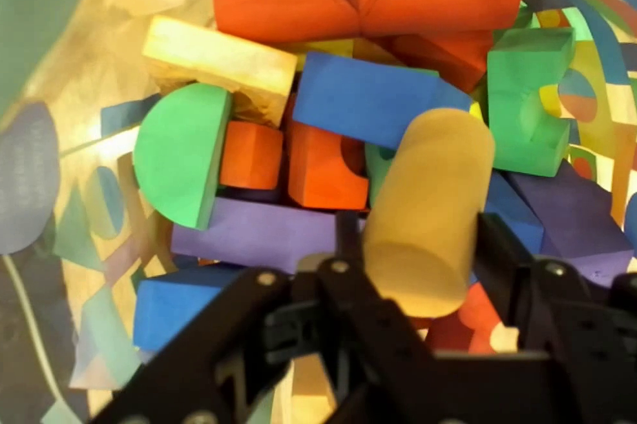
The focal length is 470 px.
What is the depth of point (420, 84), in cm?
22.9
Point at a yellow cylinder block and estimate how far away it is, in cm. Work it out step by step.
Position in the image: (434, 186)
Edge pixels: (374, 201), (476, 222)
Size in pixels = √((476 − 374)² + (222 − 201)²) = 104 px
True size ≈ 3.6 cm
Depth = focal length × true size ÷ size in pixels = 470 × 3.6 ÷ 104 = 16.3 cm
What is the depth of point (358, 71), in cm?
23.9
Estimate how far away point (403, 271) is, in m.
0.156
